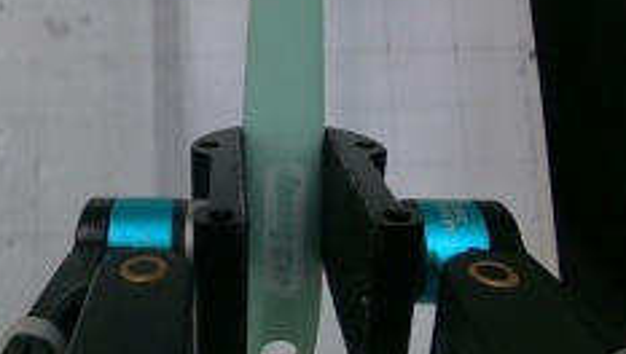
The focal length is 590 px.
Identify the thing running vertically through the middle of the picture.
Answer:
It is a long, pale green strip that looks like the handle of a utensil, with a rounded label on it.
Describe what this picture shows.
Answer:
A black gripper with shiny blue parts has its two jaws on either side of a pale green handle-like object, above a light surface with faint lines.
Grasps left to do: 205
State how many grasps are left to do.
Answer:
205 grasps
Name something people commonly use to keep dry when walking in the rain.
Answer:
A raincoat
Estimate the camera's range to the point at (380, 132). Give it in cm. Tell me briefly.
Answer:
Around 20.0 centimetres.
The point at (154, 1) nearer to the lens than the point at (275, 33)? True or false?
Answer:
false
What's the z-distance of the handle at (283, 30) from the camera (cm)? Tell me briefly.
Answer:
Around 9.5 centimetres.
Distance from the handle at (283, 30) to the point at (71, 17) (cm)? Answer in a sentence.
Answer:
It's about 12.1 centimetres.
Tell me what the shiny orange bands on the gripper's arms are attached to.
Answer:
The bands are blue, not orange; they're on the black joints.
